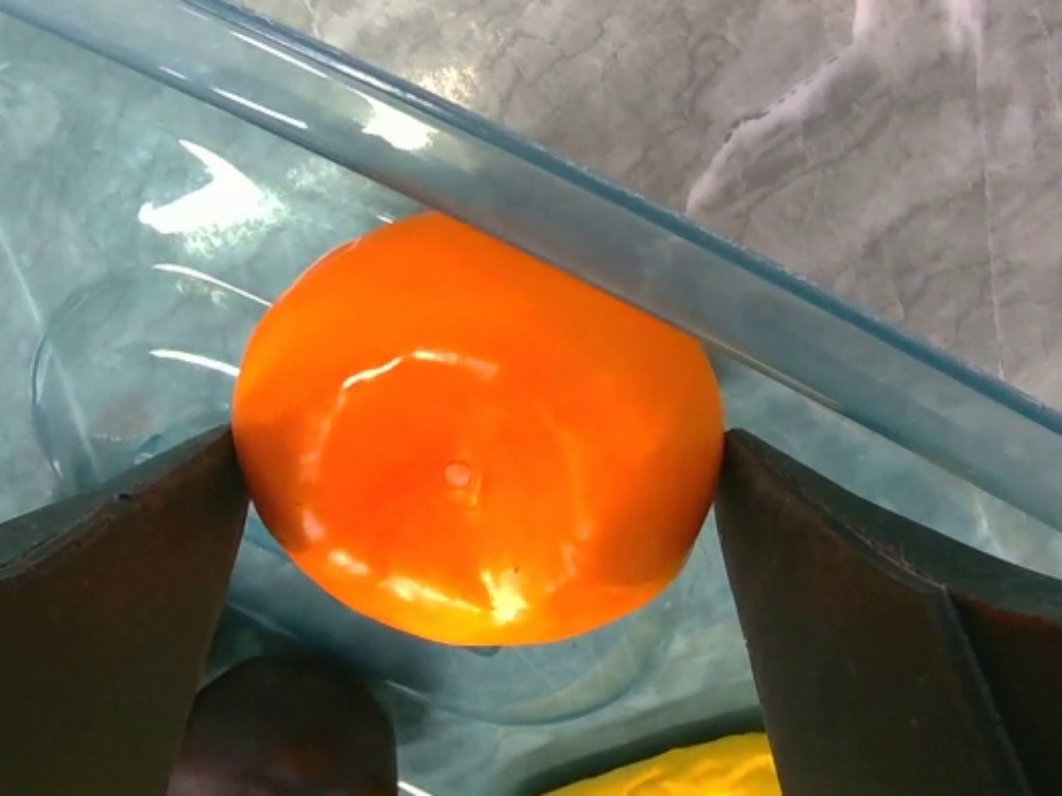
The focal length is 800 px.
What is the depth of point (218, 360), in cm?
20.0
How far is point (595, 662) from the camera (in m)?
0.212
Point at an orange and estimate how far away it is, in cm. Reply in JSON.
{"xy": [482, 443], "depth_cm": 11.7}
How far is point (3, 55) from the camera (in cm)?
17.9
